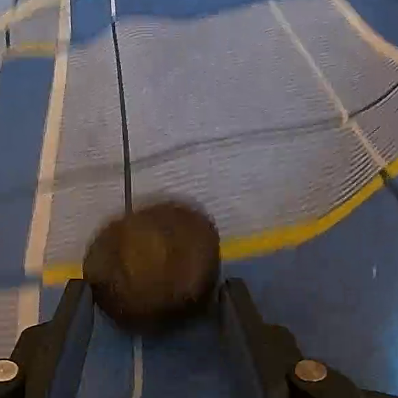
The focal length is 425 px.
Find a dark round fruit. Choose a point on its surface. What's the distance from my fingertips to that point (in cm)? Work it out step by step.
Where the fingertips would meet: at (156, 292), depth: about 12.9 cm
Dark round fruit: at (154, 269), depth: about 10.8 cm
Forward = object depth - fingertip depth = 10.8 - 12.9 = -2.1 cm
Right of the fingertips: about -0.1 cm
Down from the fingertips: about -1.2 cm
Distance = sqrt(forward^2 + right^2 + down^2) = sqrt((-2.1)^2 + (-0.1)^2 + (-1.2)^2) = 2.4 cm
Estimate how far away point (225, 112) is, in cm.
17.7
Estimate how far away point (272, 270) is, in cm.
12.6
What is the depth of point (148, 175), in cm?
16.6
